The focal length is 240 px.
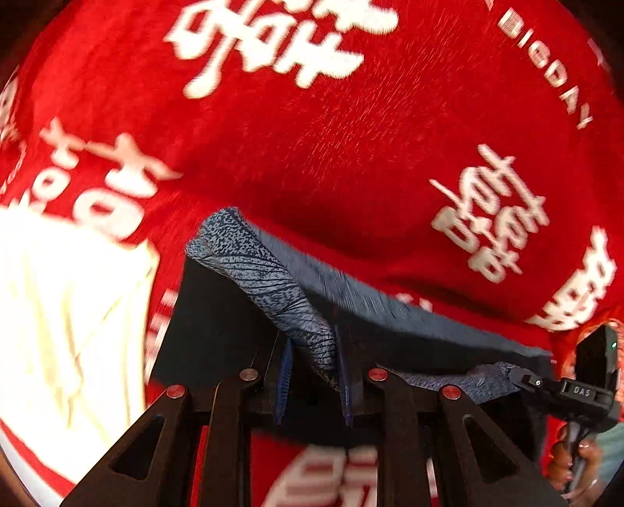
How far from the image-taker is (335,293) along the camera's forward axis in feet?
0.85

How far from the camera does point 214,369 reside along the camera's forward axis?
170mm

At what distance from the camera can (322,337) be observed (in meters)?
0.10

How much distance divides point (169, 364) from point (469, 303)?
388 millimetres

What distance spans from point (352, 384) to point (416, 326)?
0.23 meters

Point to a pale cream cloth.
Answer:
(70,320)

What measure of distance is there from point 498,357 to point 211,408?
1.335 feet

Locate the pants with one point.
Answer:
(218, 323)

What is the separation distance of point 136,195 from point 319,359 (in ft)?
0.96

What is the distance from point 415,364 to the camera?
249 mm

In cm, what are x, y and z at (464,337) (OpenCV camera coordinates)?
(21.6, 9.6, 28.5)

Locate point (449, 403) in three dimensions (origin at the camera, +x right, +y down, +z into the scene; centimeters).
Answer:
(4.4, 4.3, 6.0)

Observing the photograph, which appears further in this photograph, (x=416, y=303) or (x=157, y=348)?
(x=416, y=303)

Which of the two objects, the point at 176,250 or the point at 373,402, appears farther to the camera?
the point at 176,250

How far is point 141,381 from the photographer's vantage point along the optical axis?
0.15 m

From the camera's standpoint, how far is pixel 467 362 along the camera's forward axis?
0.871 ft

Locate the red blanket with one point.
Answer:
(350,156)

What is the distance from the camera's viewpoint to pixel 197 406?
0.218 ft

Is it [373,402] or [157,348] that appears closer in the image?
[373,402]

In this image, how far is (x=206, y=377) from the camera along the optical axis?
0.547ft
